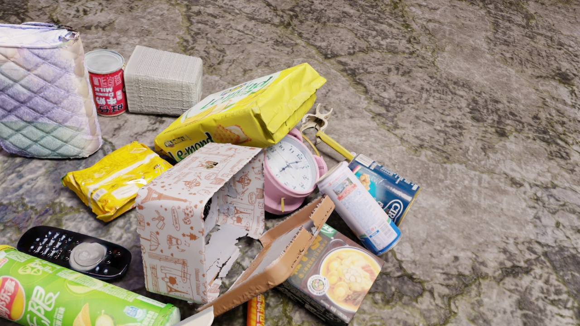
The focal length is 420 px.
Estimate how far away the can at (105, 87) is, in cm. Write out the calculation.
Edges: (101, 49), (116, 115)
Physical span ≈ 11.4 cm
Apparent span = √((116 − 101)² + (115 − 49)²) = 68 px
Distance from the camera = focal length × physical span / apparent span = 420 × 11.4 / 68 = 70.4 cm
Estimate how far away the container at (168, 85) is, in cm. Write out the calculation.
Edges: (123, 79), (201, 79)
Physical span ≈ 13.5 cm
Apparent span = 201 − 123 = 78 px
Distance from the camera = focal length × physical span / apparent span = 420 × 13.5 / 78 = 72.7 cm
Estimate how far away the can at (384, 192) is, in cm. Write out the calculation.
Edges: (348, 164), (412, 203)
Physical span ≈ 11.4 cm
Apparent span = √((412 − 348)² + (203 − 164)²) = 75 px
Distance from the camera = focal length × physical span / apparent span = 420 × 11.4 / 75 = 63.8 cm
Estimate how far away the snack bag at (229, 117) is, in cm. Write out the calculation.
Edges: (154, 139), (326, 82)
Physical span ≈ 27.1 cm
Apparent span = √((326 − 154)² + (139 − 82)²) = 181 px
Distance from the camera = focal length × physical span / apparent span = 420 × 27.1 / 181 = 62.9 cm
